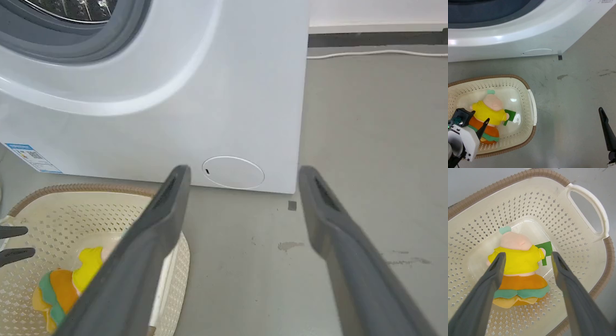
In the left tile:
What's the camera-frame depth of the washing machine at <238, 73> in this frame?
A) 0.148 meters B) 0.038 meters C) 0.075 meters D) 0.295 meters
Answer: D)
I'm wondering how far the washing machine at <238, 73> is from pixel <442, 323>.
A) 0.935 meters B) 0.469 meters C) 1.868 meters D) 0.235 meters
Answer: B)
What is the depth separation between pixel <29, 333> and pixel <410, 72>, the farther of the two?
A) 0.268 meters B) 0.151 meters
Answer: A)
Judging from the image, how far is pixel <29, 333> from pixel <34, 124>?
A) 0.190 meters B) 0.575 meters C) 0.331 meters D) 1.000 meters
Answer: C)
